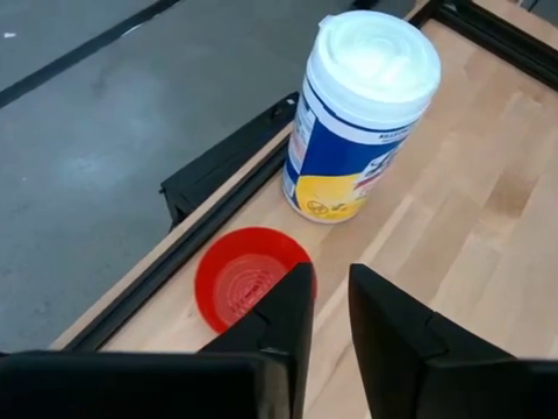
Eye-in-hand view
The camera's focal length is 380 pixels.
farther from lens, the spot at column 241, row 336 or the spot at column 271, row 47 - the spot at column 271, row 47
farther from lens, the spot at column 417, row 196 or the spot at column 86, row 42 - the spot at column 86, row 42
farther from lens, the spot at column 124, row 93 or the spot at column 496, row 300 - the spot at column 124, row 93
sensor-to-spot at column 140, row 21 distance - 1.9 m
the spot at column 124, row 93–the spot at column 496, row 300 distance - 1.6 m
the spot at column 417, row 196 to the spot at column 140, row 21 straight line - 1.9 m
